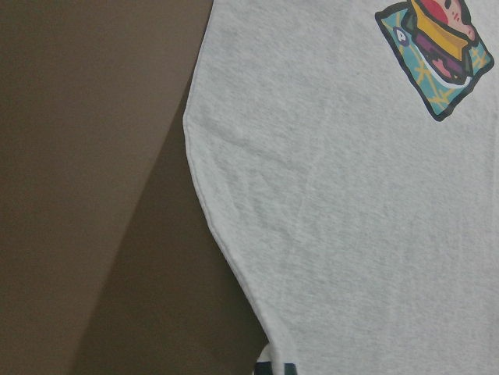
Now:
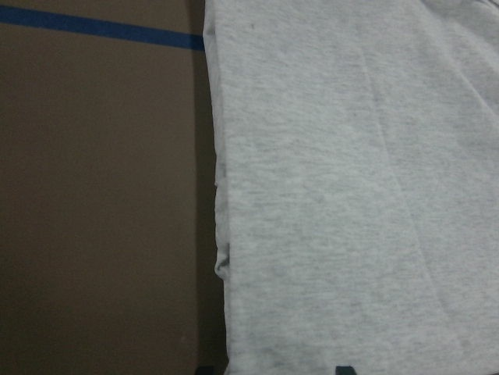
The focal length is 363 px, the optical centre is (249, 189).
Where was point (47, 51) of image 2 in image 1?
out of view
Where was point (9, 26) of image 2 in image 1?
out of view
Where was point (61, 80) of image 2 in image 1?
out of view
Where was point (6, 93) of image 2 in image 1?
out of view
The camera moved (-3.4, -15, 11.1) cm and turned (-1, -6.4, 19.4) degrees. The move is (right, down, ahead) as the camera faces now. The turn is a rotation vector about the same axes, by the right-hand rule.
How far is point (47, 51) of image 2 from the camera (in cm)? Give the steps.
Match in image 1: out of view, so can't triangulate
Depth by eye ≈ 17.8 cm
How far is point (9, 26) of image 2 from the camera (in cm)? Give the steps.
Match in image 1: out of view, so can't triangulate
Depth by eye ≈ 17.6 cm
